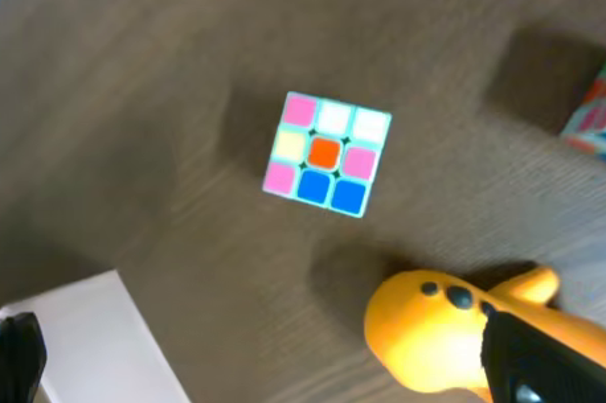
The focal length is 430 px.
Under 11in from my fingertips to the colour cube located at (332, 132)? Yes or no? Yes
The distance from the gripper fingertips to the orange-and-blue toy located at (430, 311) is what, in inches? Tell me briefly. Something like 6in.
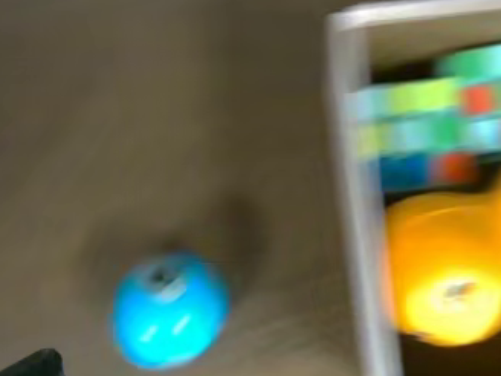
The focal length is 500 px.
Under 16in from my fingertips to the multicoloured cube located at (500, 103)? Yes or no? Yes
